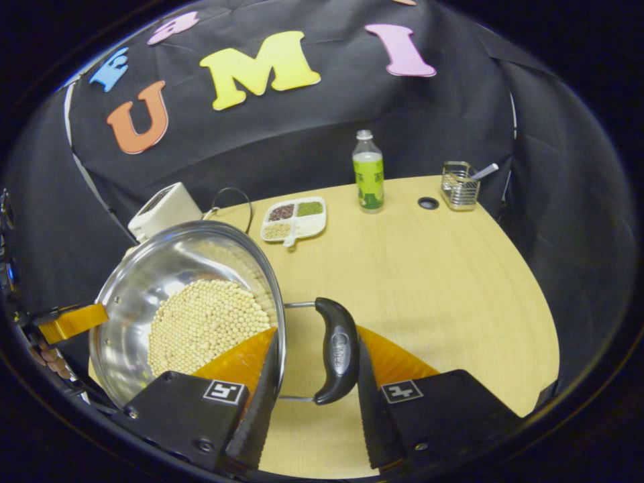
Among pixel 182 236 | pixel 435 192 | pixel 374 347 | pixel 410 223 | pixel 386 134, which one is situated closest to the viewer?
pixel 374 347

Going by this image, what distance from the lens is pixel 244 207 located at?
25.35 inches

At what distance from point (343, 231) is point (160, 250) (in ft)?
1.19

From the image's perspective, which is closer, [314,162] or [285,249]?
[285,249]

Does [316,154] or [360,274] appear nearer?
[360,274]

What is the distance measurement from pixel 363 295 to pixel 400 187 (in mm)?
395

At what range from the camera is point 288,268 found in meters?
0.42

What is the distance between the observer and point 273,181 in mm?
722

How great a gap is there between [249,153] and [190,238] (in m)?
0.55

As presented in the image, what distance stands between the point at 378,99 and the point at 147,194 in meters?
0.96

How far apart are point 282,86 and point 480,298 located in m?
0.78

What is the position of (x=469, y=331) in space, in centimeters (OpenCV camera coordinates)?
(22.5, 15.0, 24.2)

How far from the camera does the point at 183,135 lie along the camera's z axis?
1.794 feet

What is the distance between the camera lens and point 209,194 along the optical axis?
0.72 meters

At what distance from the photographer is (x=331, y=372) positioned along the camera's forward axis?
97mm

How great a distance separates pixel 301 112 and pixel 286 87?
112 mm

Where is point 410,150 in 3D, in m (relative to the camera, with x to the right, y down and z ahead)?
(0.310, -0.357, 0.644)

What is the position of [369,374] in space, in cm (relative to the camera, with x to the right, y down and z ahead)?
(2.3, 7.0, 8.2)

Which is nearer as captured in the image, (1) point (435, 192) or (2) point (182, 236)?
(2) point (182, 236)

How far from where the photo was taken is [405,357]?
92 mm

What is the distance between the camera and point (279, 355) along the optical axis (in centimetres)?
10.5

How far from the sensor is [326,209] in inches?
21.01

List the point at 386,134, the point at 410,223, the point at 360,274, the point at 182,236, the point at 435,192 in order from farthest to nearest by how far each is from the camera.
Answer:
the point at 386,134 → the point at 435,192 → the point at 410,223 → the point at 360,274 → the point at 182,236
